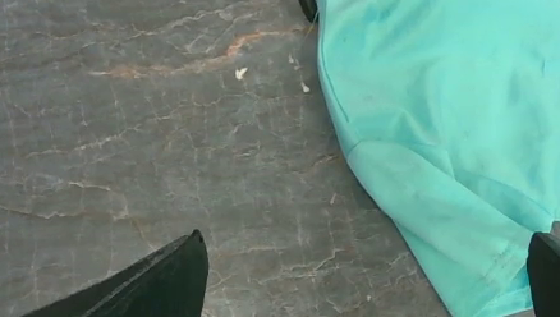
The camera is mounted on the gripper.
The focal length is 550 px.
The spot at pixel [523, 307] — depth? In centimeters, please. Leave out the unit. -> 36
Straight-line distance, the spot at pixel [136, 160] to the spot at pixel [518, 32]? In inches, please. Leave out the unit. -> 12
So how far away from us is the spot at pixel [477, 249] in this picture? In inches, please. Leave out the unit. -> 14
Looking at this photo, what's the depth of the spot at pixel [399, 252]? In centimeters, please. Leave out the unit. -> 38
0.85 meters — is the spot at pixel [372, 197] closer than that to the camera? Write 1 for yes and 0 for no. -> 1
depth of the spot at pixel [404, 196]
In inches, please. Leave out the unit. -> 14
